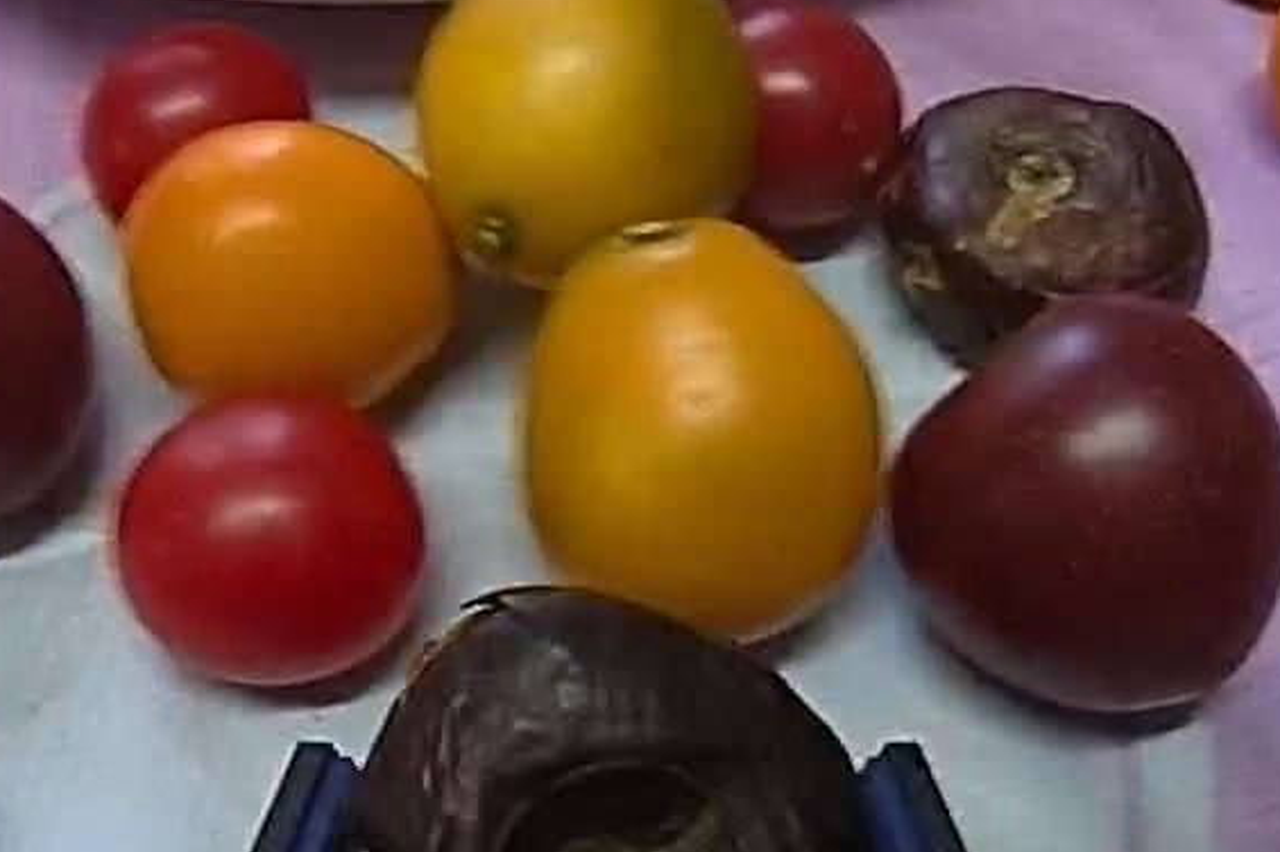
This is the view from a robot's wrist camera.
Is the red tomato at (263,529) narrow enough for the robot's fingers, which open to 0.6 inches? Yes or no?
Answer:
No
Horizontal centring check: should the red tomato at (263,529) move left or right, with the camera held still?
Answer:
right
